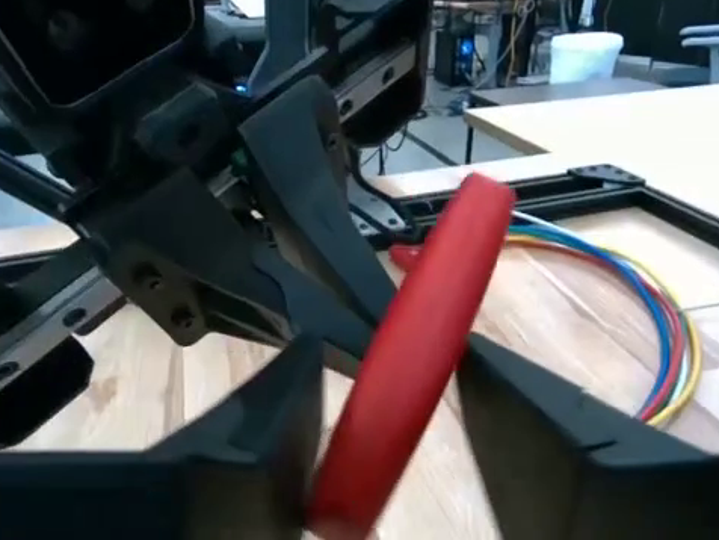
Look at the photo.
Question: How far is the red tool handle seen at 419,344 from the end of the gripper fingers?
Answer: 3.0 centimetres in a straight line.

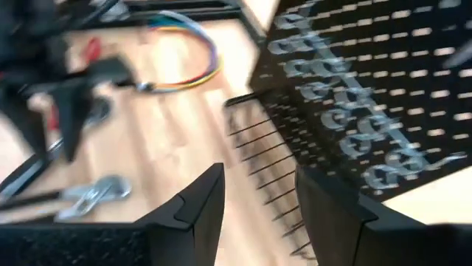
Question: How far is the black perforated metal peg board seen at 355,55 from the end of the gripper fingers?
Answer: 22.4 centimetres in a straight line.

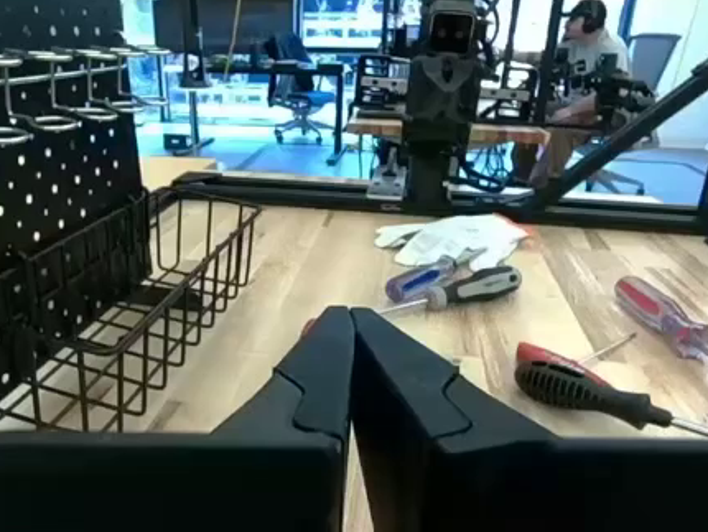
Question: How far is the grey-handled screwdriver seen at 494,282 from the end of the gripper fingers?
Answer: 38.8 centimetres in a straight line.

